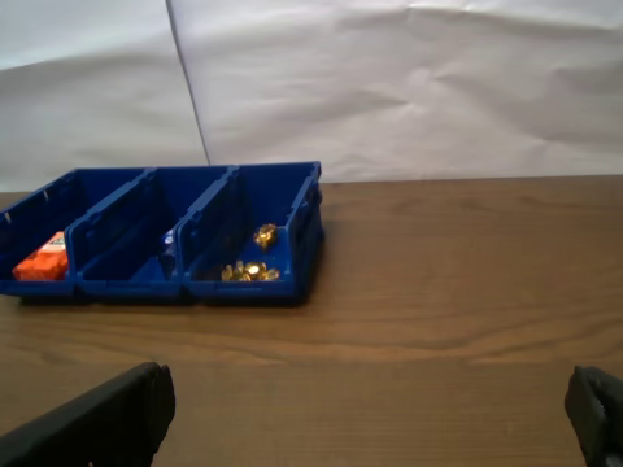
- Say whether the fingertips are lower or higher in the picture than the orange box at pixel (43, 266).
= lower
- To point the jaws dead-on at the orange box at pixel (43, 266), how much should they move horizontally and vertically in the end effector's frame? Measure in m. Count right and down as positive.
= (-0.310, 0.134)
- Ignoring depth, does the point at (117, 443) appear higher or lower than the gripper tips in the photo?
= lower
